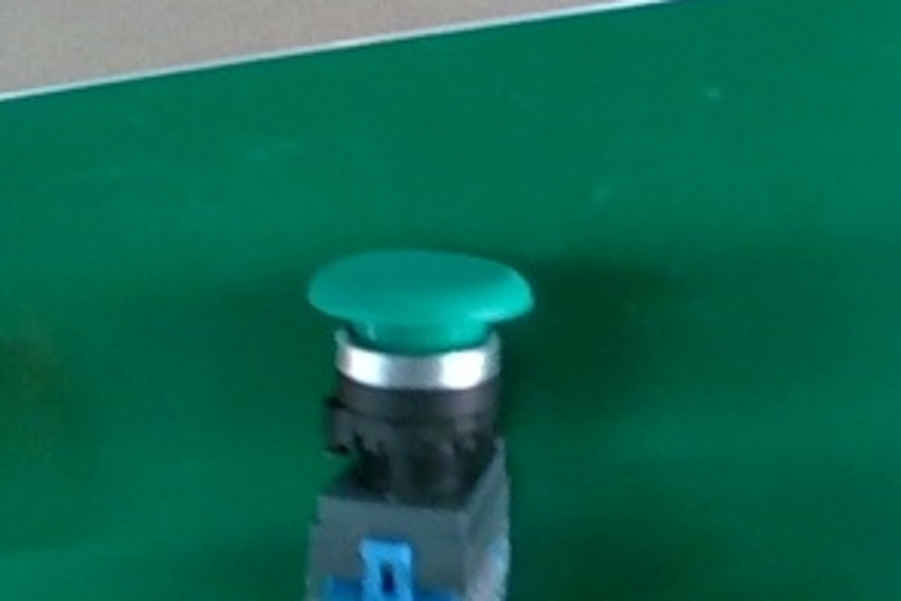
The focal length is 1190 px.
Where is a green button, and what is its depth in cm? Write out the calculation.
Pixel: (402, 298)
Opposite edges: (314, 303), (531, 303)
Apparent size = 531 − 314 = 217 px
True size ≈ 3.8 cm
Depth = focal length × true size / apparent size = 1190 × 3.8 / 217 = 20.8 cm
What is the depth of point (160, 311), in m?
0.234
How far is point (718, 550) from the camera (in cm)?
22.9
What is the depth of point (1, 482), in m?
0.244
